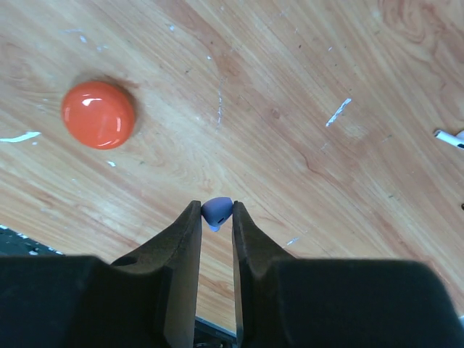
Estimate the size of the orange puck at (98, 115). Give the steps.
Actual size ≈ 4.7 cm
Edges: (61, 115), (133, 115)
Apparent size = 133 - 61 = 72 px
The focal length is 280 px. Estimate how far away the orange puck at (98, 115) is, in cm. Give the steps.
Distance from the camera = focal length × actual size / apparent size = 280 × 4.7 / 72 = 18.3 cm
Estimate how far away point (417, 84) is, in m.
0.203
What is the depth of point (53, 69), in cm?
19.2
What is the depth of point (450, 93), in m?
0.207
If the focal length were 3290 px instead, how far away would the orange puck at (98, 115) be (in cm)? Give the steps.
Distance from the camera = focal length × actual size / apparent size = 3290 × 4.7 / 72 = 214.8 cm
